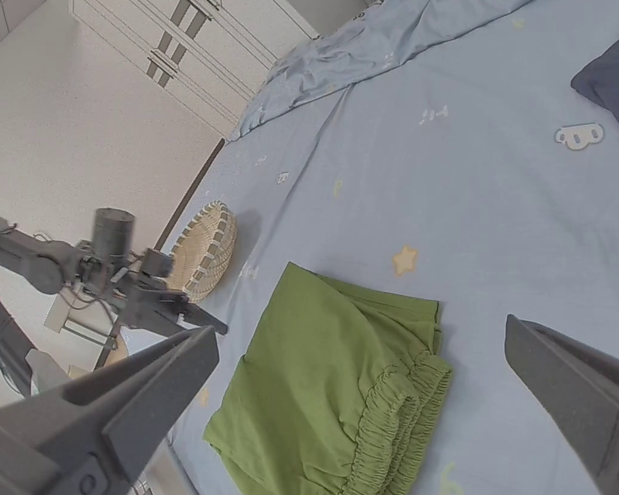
In camera coordinates, the spot at pixel (189, 236) has a depth of 859 millimetres.
The camera sees the spot at pixel (386, 267) at a depth of 369 millimetres.
The spot at pixel (94, 328) appears at a camera distance of 3151 millimetres.
Checking the spot at pixel (219, 72) against the spot at pixel (455, 336), the one with less depth is the spot at pixel (455, 336).
The distance from the camera to the spot at pixel (598, 293) is 182 millimetres.
Looking through the camera, the spot at pixel (85, 148) is about 2909 millimetres away.
